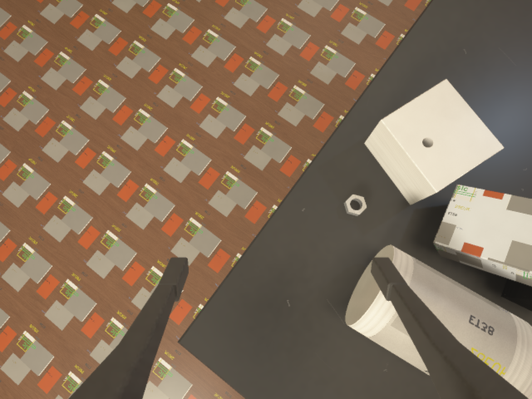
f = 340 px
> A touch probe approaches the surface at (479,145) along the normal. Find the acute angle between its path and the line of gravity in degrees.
0
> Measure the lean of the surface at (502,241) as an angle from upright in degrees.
55
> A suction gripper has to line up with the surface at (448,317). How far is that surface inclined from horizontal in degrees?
7
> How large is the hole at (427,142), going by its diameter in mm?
8
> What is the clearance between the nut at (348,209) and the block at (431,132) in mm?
33
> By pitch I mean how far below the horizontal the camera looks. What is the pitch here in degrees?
78
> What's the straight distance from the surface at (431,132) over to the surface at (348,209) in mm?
88
